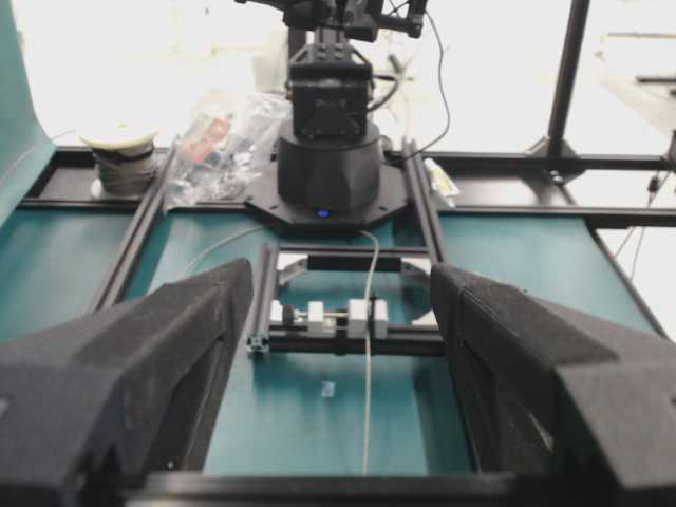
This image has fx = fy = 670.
1. Please tell me whether the spot at (323, 97) or the spot at (593, 378) is farther from the camera.
the spot at (323, 97)
2. So is the spot at (25, 222) further from the camera than 20 inches, would you say? Write 1 for yes and 0 for no.
1
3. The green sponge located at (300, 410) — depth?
The camera can't see the green sponge from here.
4. Is it more than 50 inches from the camera to the clamp located at (359, 314)? Write 1 for yes and 0 for no.
0
